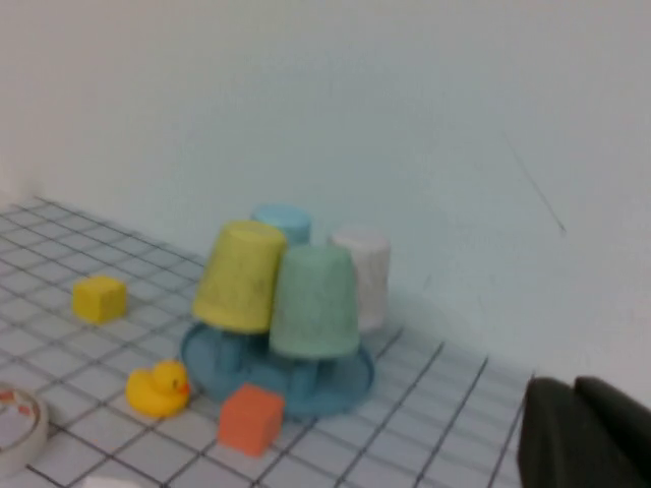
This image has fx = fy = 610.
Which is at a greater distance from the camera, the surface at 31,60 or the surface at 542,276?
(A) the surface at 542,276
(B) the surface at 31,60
(B)

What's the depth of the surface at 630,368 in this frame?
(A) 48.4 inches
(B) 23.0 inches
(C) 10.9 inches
(B)

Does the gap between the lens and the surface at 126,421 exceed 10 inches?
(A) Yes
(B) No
(A)

